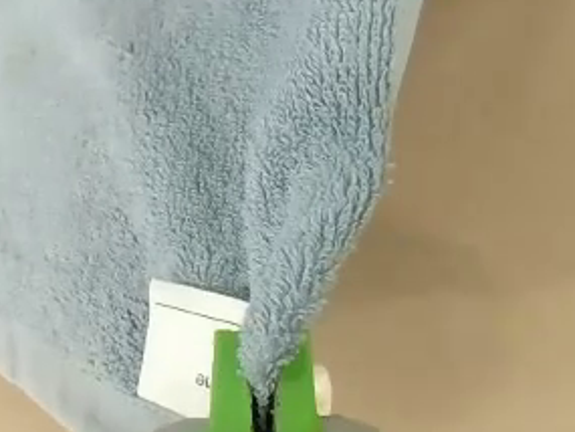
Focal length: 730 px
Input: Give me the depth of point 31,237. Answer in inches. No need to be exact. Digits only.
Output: 10
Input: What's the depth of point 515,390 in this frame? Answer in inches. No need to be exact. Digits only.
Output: 10
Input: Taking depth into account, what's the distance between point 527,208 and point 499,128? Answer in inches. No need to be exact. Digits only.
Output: 1
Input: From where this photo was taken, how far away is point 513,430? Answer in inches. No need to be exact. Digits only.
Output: 10
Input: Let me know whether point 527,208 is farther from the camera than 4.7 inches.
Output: yes
